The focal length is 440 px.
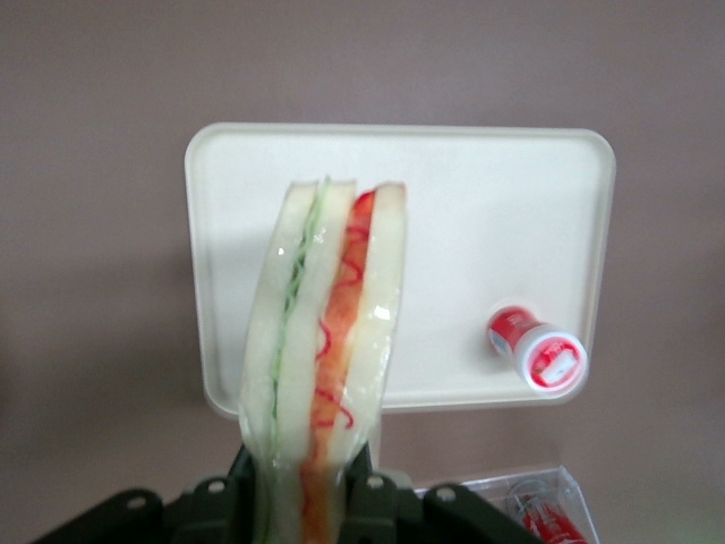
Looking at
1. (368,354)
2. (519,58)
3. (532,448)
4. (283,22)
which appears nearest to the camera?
(368,354)

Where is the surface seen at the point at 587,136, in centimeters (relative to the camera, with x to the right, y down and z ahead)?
(20.1, -12.8, 39.7)

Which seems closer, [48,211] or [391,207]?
[391,207]

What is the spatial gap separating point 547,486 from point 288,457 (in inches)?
17.83

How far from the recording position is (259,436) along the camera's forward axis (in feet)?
0.42

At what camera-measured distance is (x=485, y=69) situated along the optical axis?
37.6 centimetres

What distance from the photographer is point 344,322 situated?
14.0 cm

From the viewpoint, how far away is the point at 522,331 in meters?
0.38

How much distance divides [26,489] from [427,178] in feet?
1.58

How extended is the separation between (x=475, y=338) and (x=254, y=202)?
0.801 feet

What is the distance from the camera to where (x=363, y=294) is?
0.15 meters

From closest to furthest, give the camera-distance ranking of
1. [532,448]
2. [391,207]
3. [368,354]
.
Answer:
[368,354] → [391,207] → [532,448]

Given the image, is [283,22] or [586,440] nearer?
[283,22]

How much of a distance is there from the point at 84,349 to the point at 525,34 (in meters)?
0.48

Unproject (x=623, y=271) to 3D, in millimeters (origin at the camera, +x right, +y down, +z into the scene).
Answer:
(255, -6, 431)

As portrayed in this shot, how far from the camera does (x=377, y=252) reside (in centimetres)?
15.5

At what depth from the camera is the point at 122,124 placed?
1.175 ft

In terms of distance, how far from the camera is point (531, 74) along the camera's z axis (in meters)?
0.38

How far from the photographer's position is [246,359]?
0.457 ft

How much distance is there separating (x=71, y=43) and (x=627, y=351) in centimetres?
57.4

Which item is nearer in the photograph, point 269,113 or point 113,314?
point 269,113

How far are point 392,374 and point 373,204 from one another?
0.29 meters

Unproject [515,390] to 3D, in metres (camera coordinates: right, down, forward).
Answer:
(0.154, 0.116, 0.449)
